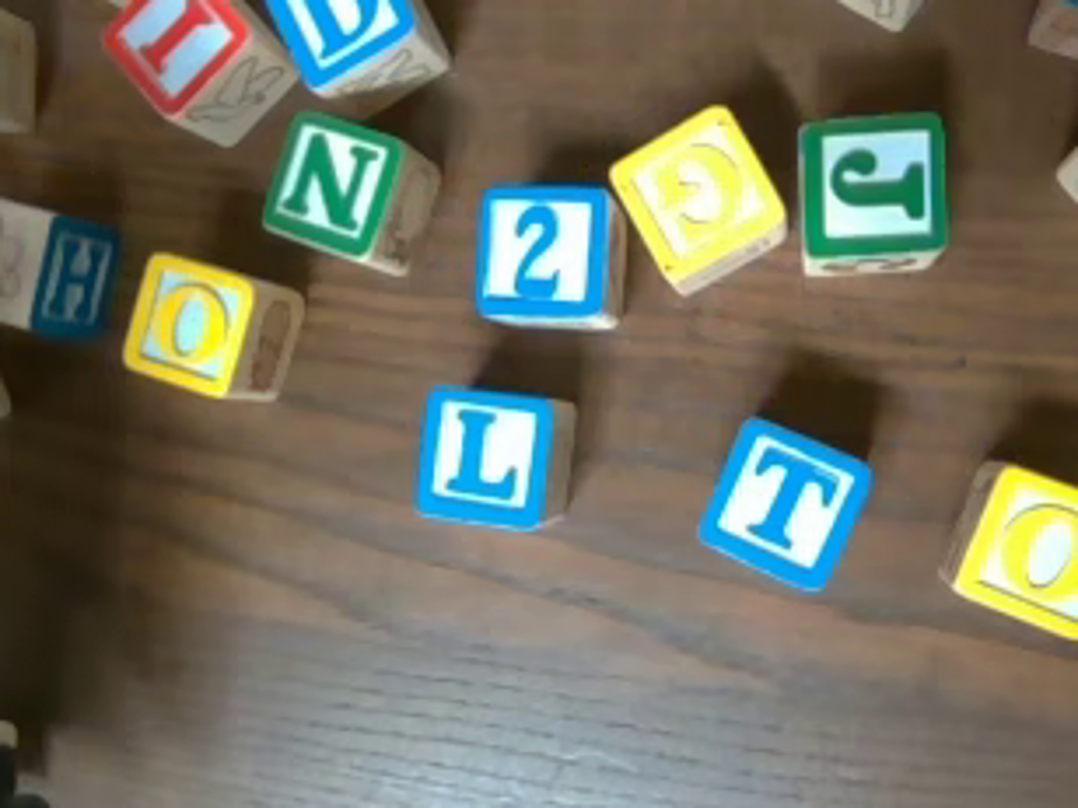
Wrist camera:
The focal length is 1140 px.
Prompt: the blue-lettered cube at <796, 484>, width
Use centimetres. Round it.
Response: It's about 3 cm across.

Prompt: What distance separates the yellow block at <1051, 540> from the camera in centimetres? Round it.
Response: Looks like 24 cm.

